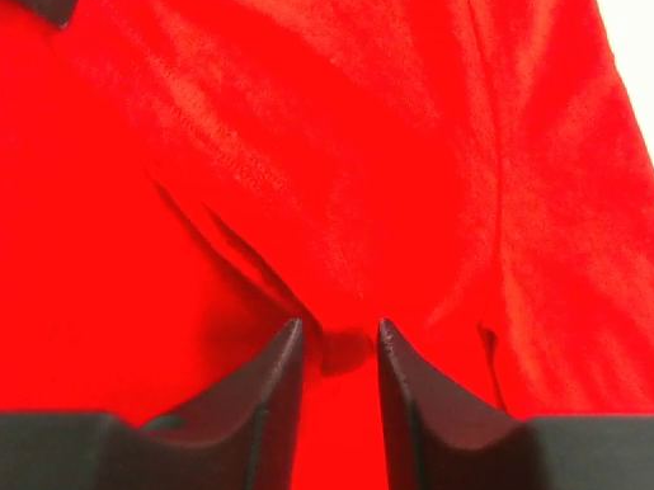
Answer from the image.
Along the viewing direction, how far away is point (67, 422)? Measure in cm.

The camera is 3.4 centimeters from point (67, 422).

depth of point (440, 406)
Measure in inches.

3.2 inches or so.

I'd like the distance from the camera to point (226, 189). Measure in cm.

Close to 16.0 centimeters.

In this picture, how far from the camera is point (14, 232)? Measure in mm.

Point (14, 232) sits about 152 millimeters away.

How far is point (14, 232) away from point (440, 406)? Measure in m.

0.136 meters

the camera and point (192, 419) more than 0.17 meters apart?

no

